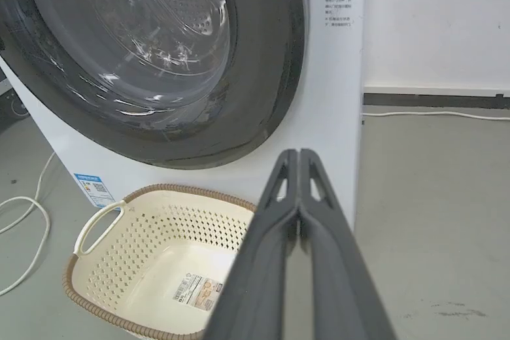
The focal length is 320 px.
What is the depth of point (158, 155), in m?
0.521
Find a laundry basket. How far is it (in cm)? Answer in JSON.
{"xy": [145, 278], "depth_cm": 62.8}
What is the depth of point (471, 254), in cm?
60.8
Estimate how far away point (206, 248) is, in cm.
66.5
